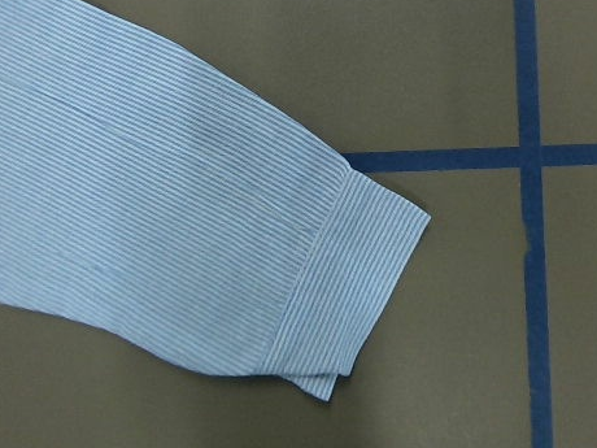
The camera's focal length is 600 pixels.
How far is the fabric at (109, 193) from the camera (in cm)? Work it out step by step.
True size ≈ 14.5 cm
Endpoints: (54, 313), (178, 47)
Size in pixels = sqrt((178 - 54)^2 + (313 - 47)^2) = 293 px
Distance = focal length * true size / size in pixels = 600 * 14.5 / 293 = 29.7 cm
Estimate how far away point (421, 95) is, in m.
0.29
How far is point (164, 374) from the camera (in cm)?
29.4
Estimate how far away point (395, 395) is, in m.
0.29
